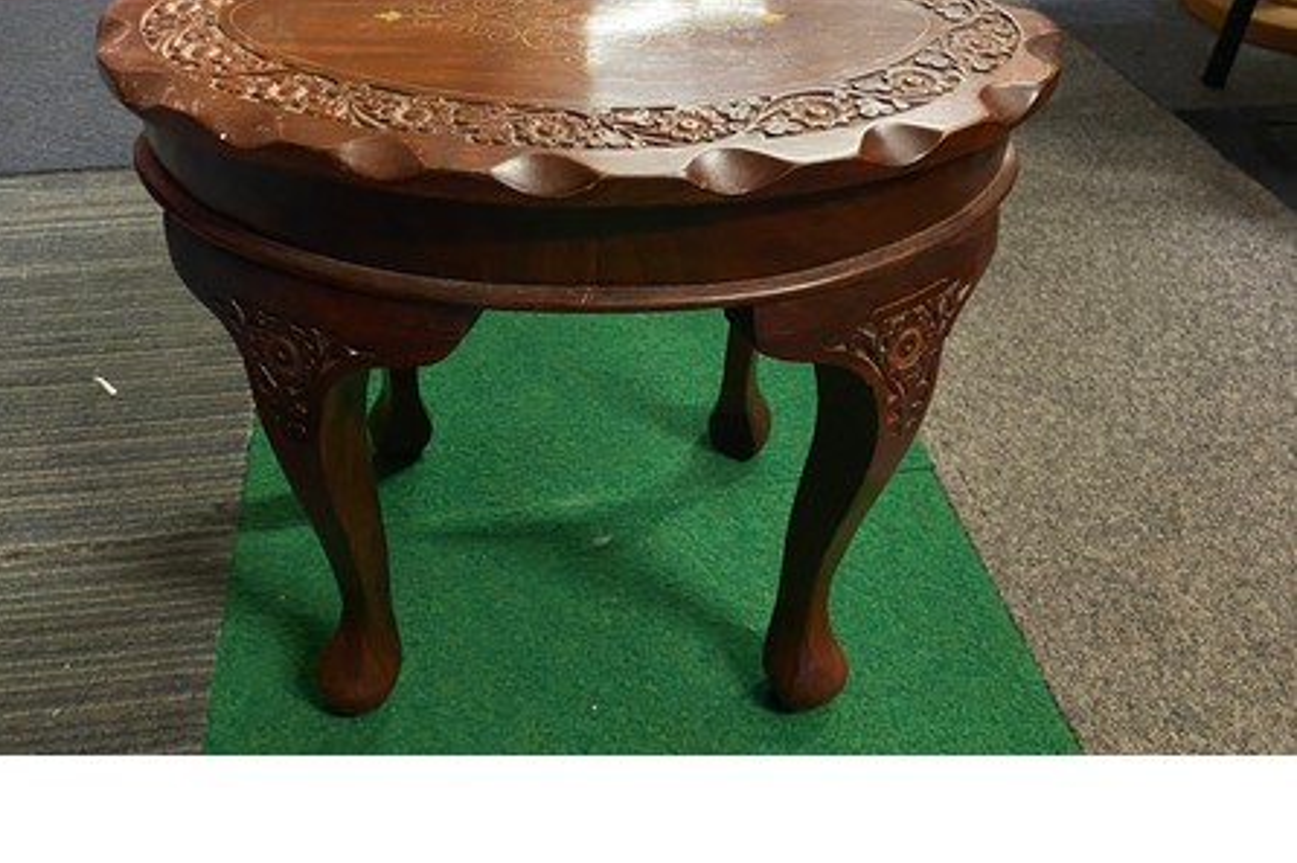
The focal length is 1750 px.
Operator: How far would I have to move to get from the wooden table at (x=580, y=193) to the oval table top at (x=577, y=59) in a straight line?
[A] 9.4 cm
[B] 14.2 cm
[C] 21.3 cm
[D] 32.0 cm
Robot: [B]
